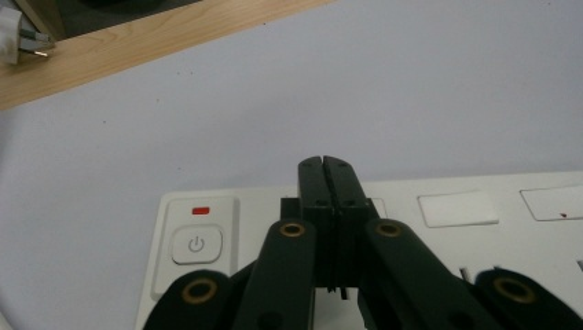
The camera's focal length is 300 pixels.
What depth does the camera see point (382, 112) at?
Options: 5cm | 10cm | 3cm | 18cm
18cm

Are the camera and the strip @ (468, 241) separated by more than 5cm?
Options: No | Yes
Yes

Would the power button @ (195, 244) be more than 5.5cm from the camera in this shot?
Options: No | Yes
Yes

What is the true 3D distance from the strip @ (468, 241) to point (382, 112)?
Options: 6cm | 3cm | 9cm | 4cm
9cm

